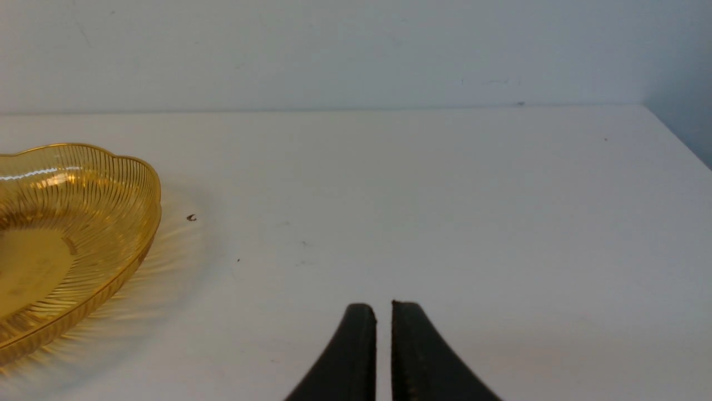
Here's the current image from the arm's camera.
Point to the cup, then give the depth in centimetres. I can't find the cup in this picture.
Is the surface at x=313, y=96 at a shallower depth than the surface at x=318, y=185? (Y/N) N
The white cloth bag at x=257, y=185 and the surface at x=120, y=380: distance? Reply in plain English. I can't see the white cloth bag here.
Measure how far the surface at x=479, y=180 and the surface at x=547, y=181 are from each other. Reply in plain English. I'd say 6.0 cm.
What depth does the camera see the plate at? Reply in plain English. Somewhere near 40.6 cm.
